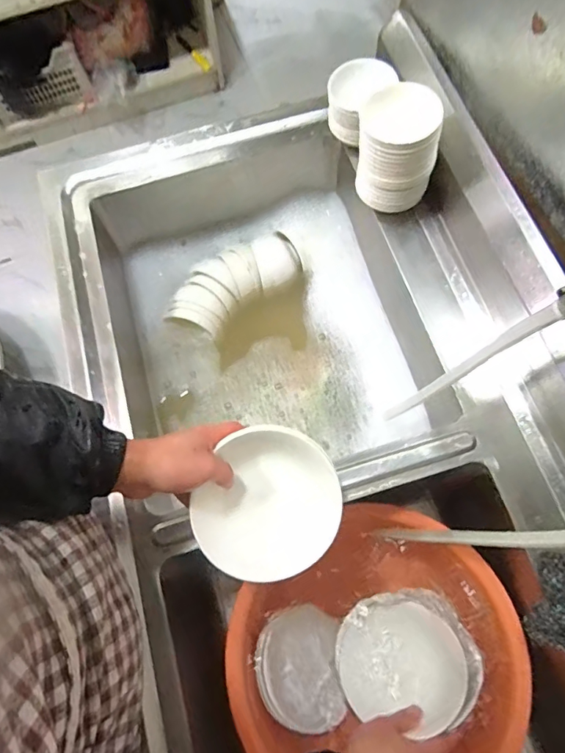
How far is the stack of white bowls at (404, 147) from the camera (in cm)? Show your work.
Endpoints: (403, 81), (395, 213)
Physical size ≈ 17.5 cm
Apparent size = √((403 − 395)² + (213 − 81)²) = 132 px
Focal length ≈ 480 px
Depth = focal length × physical size / apparent size = 480 × 17.5 / 132 = 63.6 cm
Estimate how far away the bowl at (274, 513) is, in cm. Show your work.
Endpoints: (264, 425), (264, 583)
Physical size ≈ 16.8 cm
Apparent size = 583 − 425 = 158 px
Depth = focal length × physical size / apparent size = 480 × 16.8 / 158 = 51.0 cm
